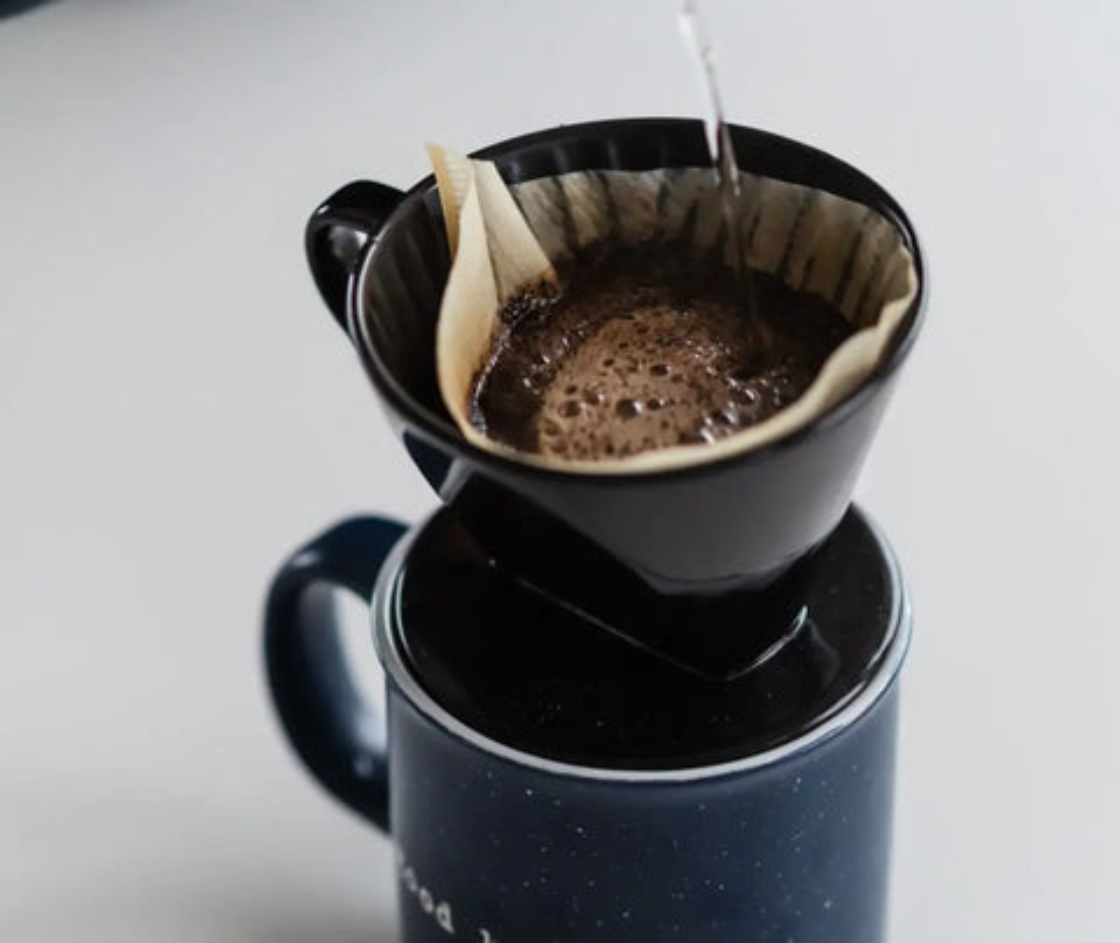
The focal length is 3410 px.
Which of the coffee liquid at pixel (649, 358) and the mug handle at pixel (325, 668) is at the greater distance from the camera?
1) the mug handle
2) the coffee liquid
1)
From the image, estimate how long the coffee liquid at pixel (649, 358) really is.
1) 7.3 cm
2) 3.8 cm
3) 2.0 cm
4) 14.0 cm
1)
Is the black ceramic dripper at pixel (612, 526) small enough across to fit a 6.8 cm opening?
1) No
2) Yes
1)
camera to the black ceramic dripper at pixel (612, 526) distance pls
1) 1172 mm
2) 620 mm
2)
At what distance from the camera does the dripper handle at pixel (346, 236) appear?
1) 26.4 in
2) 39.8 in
1)
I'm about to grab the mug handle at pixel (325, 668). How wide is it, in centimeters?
1.8 cm
